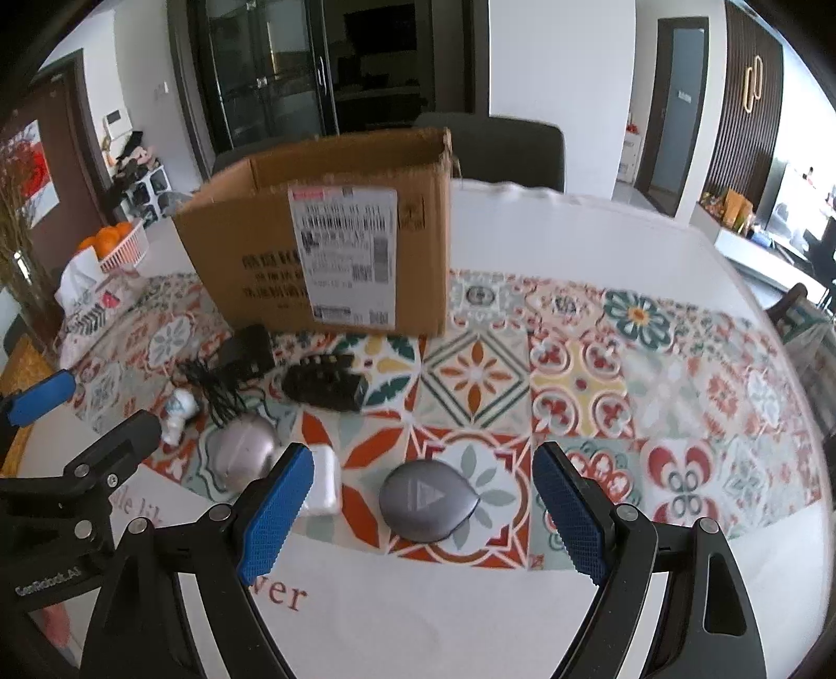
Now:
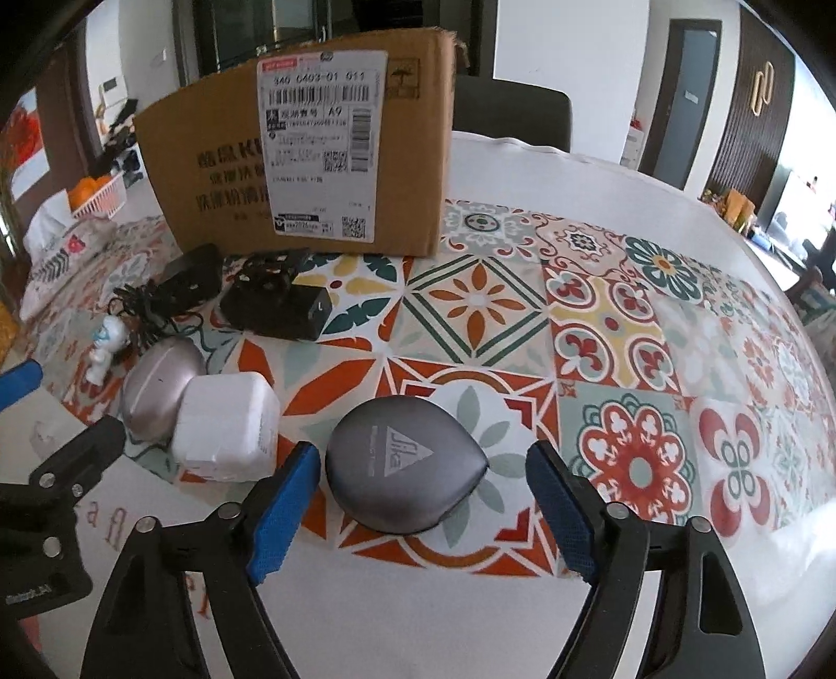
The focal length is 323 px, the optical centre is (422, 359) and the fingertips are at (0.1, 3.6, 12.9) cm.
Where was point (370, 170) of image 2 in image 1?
[390, 280]
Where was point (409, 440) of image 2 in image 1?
[430, 487]
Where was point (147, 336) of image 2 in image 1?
[222, 410]
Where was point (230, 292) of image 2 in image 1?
[288, 375]
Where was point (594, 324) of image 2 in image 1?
[566, 386]
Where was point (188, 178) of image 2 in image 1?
[235, 273]
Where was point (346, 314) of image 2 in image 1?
[379, 390]
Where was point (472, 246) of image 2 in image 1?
[472, 322]
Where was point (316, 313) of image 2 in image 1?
[359, 395]
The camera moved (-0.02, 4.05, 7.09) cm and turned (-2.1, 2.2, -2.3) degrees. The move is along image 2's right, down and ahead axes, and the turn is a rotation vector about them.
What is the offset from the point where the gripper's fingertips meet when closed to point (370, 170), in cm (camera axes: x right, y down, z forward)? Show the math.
In image 1: (390, 280)
Lens distortion: too large to triangulate
Depth by eye ≈ 15.9 cm
Right of the camera ≈ -3.0 cm
Down from the camera ≈ -10.8 cm
From the fingertips = (right, down, depth) − fingertips = (-3.0, -10.8, 15.9) − (0.1, 3.6, 12.9) = (-3.1, -14.4, 3.0) cm
Is that point where the fingertips would close? no
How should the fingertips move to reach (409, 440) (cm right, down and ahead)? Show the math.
In image 1: (430, 487)
Lens distortion: too large to triangulate
Depth by eye ≈ 11.2 cm
Right of the camera = (x − centre x) × depth / focal length = (409 − 422) × 11.2 / 323 = -0.5 cm
Down from the camera = (y − centre y) × depth / focal length = (440 − 359) × 11.2 / 323 = 2.8 cm
From the fingertips = (right, down, depth) − fingertips = (-0.5, 2.8, 11.2) − (0.1, 3.6, 12.9) = (-0.6, -0.8, -1.7) cm
Is that point where the fingertips would close? maybe
